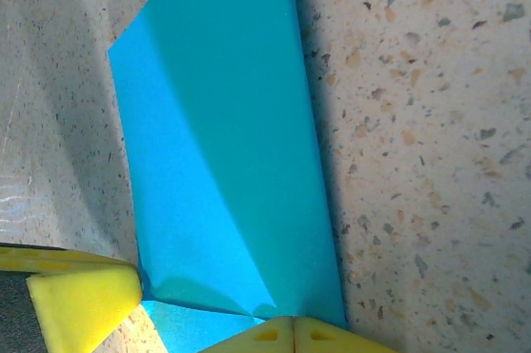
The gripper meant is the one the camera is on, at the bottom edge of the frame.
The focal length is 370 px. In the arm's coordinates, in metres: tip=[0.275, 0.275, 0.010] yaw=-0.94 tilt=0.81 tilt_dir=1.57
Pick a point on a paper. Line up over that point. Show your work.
Paper: pixel (222, 156)
Spot straight below the gripper: (304, 332)
Error right in the image ≈ -0.030 m
Error up in the image ≈ 0.048 m
Image right, in the arm's axes = (cos(yaw), sin(yaw)) = (cos(-0.94), sin(-0.94)) = (0.590, -0.808)
Image up, in the arm's axes = (-sin(yaw), cos(yaw)) = (0.808, 0.590)
Move = error right × image right + error up × image up = -0.030 × (0.590, -0.808) + 0.048 × (0.808, 0.590) = (0.021, 0.053) m
New position = tip + move = (0.275, 0.275) + (0.021, 0.053) = (0.296, 0.328) m
Length of the move = √(0.021² + 0.053²) = 0.057 m
Already lined up (within 0.02 m)? 0.057 ≥ 0.02, so no
